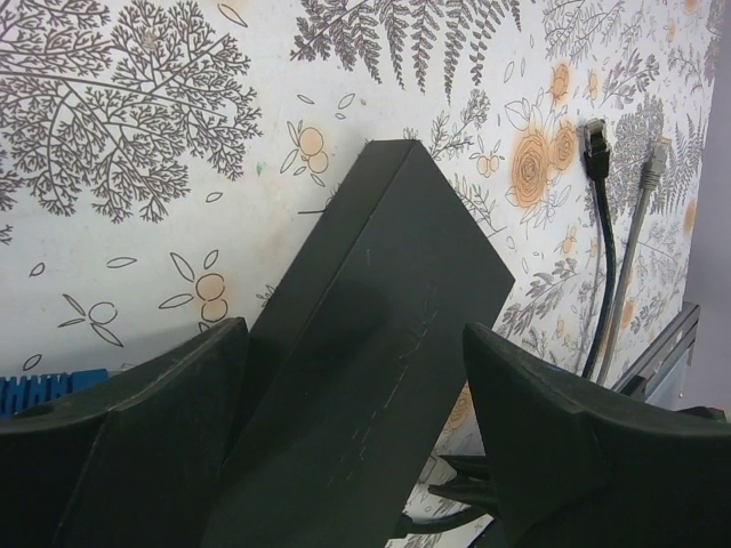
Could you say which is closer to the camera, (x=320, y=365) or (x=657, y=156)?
(x=320, y=365)

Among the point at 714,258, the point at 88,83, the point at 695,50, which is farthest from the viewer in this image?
the point at 714,258

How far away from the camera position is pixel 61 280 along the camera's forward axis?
0.115m

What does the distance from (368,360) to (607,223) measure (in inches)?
10.28

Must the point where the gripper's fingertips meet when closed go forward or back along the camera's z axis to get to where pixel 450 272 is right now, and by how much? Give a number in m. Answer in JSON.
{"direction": "forward", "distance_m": 0.031}

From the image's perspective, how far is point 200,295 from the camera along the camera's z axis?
0.463 feet

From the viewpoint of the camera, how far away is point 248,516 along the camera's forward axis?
0.453ft

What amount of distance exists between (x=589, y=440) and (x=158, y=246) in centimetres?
11.7

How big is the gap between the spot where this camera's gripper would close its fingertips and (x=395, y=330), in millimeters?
22

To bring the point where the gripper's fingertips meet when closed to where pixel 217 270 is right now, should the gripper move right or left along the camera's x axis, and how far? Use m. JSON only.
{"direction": "left", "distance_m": 0.043}

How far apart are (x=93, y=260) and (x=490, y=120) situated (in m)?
0.187

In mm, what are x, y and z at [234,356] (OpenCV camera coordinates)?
(-38, 24, 138)

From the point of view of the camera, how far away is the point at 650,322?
0.474m

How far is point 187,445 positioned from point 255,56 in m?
0.113

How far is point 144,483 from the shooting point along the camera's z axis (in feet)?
0.268

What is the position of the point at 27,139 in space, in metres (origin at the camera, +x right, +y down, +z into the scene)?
(-0.078, -0.033, 0.106)

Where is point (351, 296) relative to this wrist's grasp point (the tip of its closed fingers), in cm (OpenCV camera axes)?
(0.0, -1.2, -0.1)

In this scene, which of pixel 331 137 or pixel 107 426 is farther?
pixel 331 137

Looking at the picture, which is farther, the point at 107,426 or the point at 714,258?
the point at 714,258

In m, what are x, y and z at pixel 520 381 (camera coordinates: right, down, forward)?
(0.035, 0.022, 0.097)

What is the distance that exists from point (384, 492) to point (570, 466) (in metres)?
0.122

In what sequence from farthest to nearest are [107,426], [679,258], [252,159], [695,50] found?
[679,258]
[695,50]
[252,159]
[107,426]

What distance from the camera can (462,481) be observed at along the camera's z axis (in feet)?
0.758

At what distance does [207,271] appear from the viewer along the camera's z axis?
0.141 metres

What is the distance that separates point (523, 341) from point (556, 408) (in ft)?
0.733

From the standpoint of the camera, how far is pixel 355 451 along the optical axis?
16.4cm

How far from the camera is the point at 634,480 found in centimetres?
5.7
